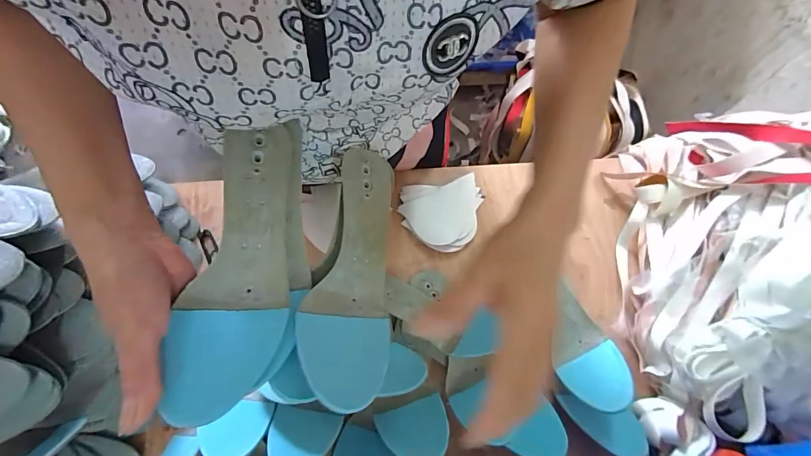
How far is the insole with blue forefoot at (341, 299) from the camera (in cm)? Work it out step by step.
Edge pixels: (348, 150), (344, 414)
Actual size ≈ 23.8 cm
Apparent size = √((348 − 344)² + (414 − 150)²) = 264 px
Focal length ≈ 370 px
Depth = focal length × actual size / apparent size = 370 × 23.8 / 264 = 33.4 cm
